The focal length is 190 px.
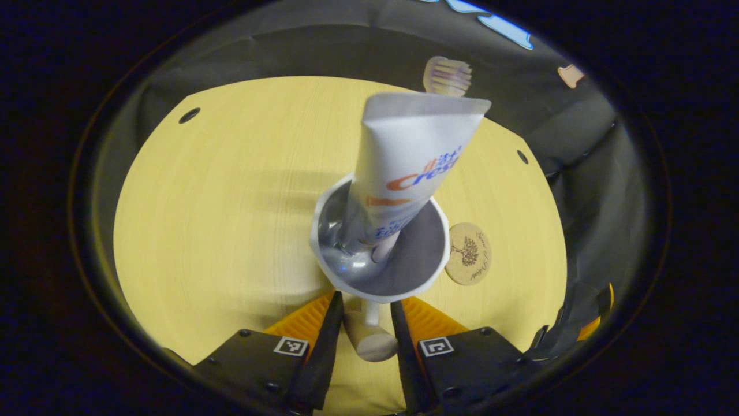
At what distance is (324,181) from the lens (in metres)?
0.23

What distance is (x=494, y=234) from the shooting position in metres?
0.28

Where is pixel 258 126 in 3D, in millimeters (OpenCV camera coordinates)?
(-187, -166, 237)

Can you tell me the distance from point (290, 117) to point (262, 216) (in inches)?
7.97

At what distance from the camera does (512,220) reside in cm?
30.2

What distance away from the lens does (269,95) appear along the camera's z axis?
27.0 centimetres

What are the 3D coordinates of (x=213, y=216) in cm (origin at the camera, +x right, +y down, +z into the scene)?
(-20.3, 0.6, 17.7)

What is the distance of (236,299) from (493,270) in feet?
1.26

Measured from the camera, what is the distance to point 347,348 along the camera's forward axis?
0.16 meters

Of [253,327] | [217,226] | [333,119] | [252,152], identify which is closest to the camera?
[253,327]

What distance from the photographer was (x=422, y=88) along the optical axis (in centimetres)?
37.2

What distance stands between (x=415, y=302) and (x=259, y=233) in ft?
0.61

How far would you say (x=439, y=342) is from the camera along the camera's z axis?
62mm

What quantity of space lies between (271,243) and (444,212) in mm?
242

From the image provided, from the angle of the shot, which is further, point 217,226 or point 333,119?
point 333,119

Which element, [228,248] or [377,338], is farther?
[228,248]

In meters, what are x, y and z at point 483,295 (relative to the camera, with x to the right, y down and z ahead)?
(0.186, 0.153, 0.231)

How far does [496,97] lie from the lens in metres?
0.34

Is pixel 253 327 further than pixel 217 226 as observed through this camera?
No

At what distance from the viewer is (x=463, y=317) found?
0.695 feet

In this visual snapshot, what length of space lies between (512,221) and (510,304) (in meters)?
0.19

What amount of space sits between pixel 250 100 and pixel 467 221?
1.622 feet

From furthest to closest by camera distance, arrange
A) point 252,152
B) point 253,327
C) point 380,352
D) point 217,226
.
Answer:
point 252,152, point 217,226, point 253,327, point 380,352
